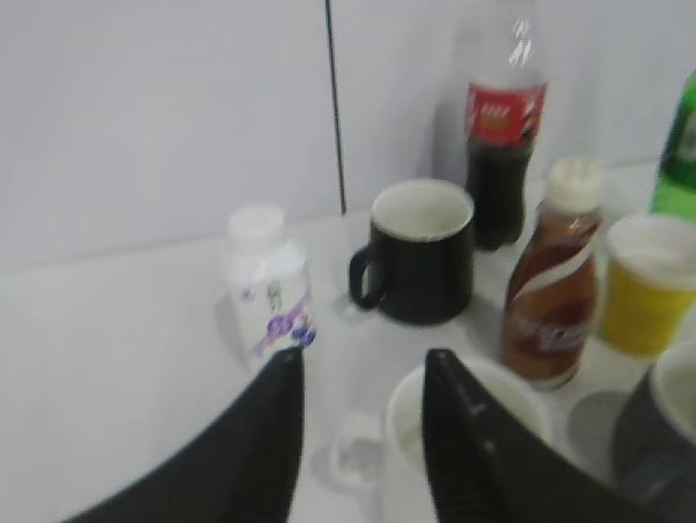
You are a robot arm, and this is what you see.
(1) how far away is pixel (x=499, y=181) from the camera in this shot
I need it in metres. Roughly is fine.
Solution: 0.47 metres
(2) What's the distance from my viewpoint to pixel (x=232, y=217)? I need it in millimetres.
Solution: 378 millimetres
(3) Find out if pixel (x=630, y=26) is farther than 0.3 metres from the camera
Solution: Yes
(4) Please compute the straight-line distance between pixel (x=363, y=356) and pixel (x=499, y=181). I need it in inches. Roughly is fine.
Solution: 8 inches
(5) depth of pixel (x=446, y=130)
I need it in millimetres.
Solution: 554 millimetres
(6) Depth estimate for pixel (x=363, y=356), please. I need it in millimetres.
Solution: 430 millimetres
